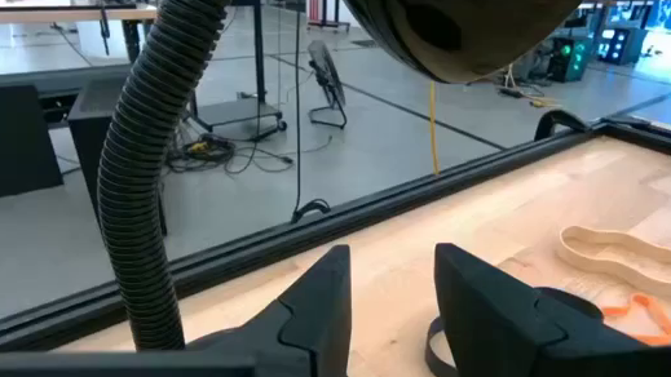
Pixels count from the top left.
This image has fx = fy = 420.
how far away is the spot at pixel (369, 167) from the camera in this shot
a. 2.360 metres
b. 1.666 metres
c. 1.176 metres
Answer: a
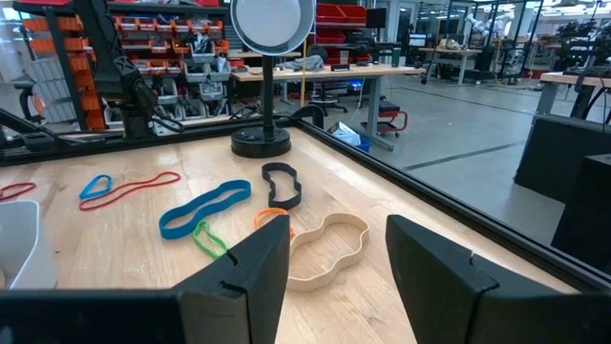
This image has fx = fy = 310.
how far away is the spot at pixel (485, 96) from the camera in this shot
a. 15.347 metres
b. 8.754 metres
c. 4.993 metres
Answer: c
